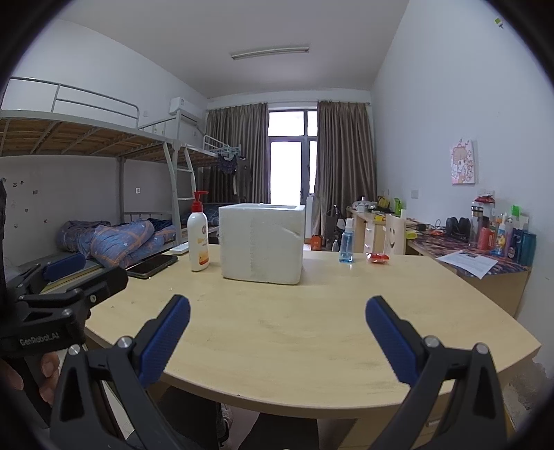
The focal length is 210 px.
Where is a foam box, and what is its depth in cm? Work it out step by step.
Pixel: (260, 238)
Opposite edges: (219, 242), (303, 245)
Apparent span = √((303 − 219)² + (245 − 242)²) = 84 px
Physical span ≈ 18.0 cm
Depth = focal length × physical span ÷ apparent span = 210 × 18.0 ÷ 84 = 45.0 cm
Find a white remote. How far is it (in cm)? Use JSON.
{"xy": [181, 249], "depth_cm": 64.1}
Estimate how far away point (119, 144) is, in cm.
151.9
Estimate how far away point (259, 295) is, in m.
0.40
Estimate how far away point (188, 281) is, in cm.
44.2
